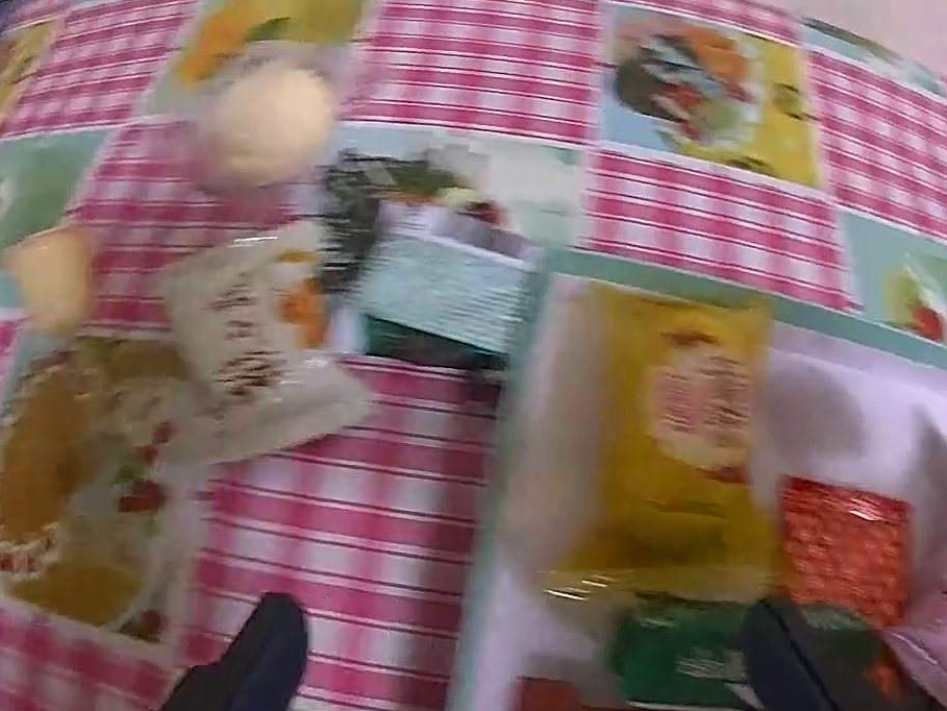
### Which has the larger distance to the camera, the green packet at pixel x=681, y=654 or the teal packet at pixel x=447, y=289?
The teal packet.

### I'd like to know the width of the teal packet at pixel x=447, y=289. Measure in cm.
5.6 cm.

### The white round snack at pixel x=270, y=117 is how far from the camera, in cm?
22.3 cm.

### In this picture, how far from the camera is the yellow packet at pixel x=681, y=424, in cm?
17.6 cm.

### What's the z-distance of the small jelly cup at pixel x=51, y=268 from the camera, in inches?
7.8 in.

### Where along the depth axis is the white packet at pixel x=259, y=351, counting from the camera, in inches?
8.1 in.

